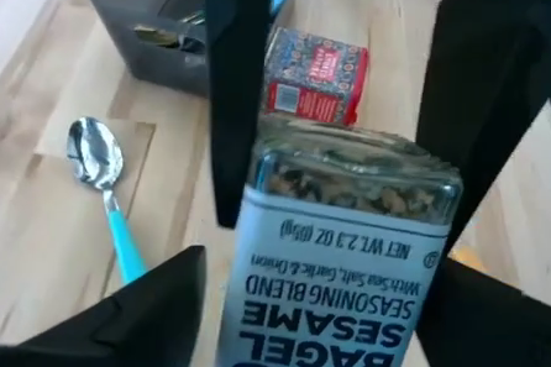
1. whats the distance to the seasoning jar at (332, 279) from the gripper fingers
3.3 centimetres from the fingertips.
